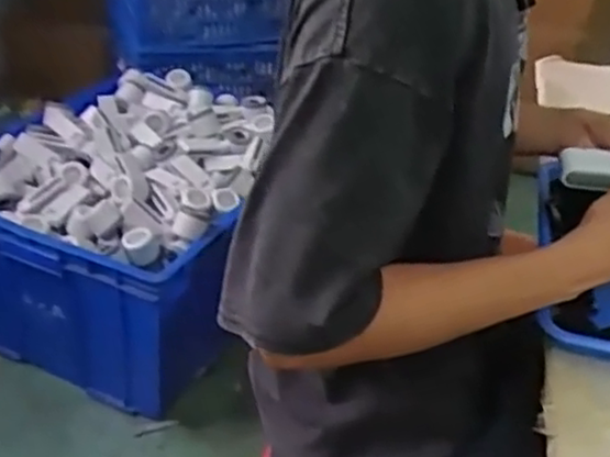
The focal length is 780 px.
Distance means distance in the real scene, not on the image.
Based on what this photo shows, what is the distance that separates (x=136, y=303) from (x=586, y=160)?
0.832 meters

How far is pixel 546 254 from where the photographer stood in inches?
23.88

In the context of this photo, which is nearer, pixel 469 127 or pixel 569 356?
pixel 469 127

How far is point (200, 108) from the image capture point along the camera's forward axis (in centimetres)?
169.5

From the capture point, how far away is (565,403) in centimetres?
62.7

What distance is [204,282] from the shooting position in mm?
1491

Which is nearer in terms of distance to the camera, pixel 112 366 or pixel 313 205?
pixel 313 205

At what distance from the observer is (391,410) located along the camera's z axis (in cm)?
74.2

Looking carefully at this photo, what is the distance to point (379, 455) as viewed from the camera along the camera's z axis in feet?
2.427

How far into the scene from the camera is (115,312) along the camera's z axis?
136.9 cm

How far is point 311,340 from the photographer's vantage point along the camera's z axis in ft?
1.802

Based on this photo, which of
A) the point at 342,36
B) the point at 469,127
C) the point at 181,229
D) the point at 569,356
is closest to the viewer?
the point at 342,36

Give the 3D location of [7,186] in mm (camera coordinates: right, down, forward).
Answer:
(-586, -83, 1524)

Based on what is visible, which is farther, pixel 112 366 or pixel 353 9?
pixel 112 366

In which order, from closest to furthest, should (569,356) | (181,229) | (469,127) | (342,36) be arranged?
(342,36) → (469,127) → (569,356) → (181,229)

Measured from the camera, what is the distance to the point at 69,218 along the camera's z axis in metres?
1.424

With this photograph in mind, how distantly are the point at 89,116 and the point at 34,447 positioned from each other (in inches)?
25.71

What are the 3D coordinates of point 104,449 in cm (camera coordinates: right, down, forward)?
(-36.7, 40.6, 142.0)

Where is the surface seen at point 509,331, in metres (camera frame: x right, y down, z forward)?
(0.206, 0.104, 0.782)

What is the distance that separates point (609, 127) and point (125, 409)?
1088mm

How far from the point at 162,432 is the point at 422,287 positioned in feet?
3.309

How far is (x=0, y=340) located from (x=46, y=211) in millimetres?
309

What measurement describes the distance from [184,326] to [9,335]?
0.344 meters
